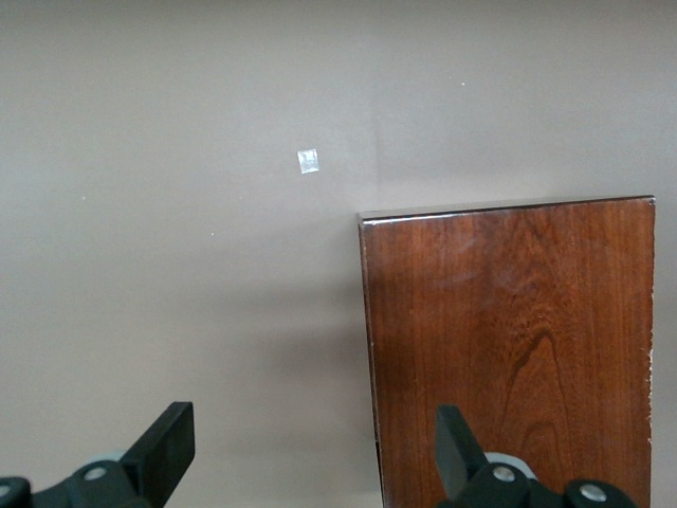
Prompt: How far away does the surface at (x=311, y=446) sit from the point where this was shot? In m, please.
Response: 0.602

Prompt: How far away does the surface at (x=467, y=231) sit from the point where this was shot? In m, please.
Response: 0.354

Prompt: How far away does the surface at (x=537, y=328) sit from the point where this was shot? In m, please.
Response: 0.367

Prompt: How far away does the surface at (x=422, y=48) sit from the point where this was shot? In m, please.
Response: 0.528

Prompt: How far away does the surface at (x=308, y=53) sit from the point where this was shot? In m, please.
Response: 0.529

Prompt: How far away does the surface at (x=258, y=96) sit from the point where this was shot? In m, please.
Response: 0.536

